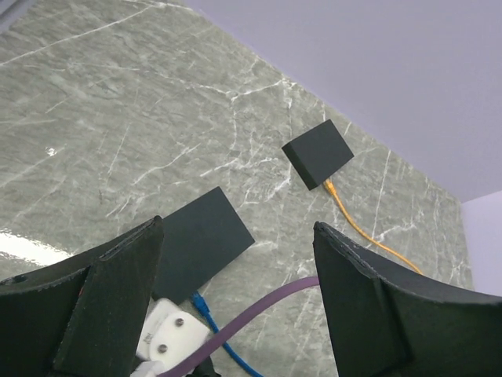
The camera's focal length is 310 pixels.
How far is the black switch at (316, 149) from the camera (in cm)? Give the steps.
Actual size ≈ 9.6 cm
Edge pixels: (305, 133), (332, 173)
Size in pixels = √((332 − 305)² + (173 − 133)²) = 48 px
Distance from the camera = focal length × actual size ÷ size in pixels = 310 × 9.6 ÷ 48 = 62.0 cm
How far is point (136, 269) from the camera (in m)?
0.12
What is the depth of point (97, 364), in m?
0.09
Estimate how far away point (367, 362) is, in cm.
8.2
